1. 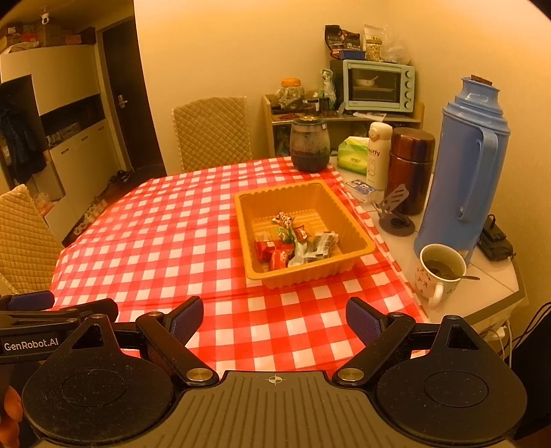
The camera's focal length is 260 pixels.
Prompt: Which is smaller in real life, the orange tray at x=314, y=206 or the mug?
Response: the mug

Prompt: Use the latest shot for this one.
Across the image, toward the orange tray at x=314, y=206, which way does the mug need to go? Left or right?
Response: left

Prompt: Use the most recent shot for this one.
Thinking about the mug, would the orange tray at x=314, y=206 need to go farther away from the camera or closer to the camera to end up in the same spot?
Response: closer

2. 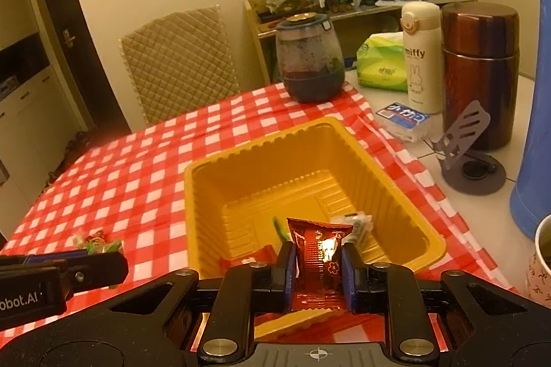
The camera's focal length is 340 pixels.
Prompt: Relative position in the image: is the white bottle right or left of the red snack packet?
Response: right

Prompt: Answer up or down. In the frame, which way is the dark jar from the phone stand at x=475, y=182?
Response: up

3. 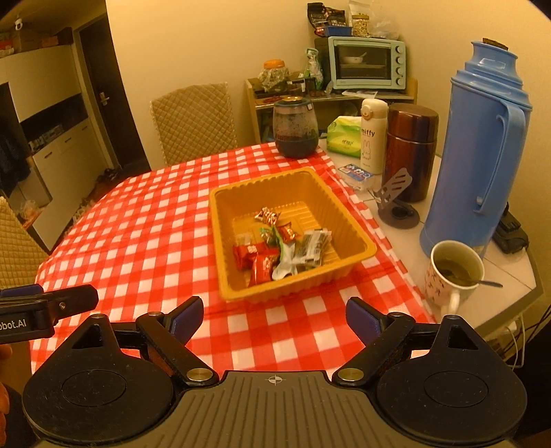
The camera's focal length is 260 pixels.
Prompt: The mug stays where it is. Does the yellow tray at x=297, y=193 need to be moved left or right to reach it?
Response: right

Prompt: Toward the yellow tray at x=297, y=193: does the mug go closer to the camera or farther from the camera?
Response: farther

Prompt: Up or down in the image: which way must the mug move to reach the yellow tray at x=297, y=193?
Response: up

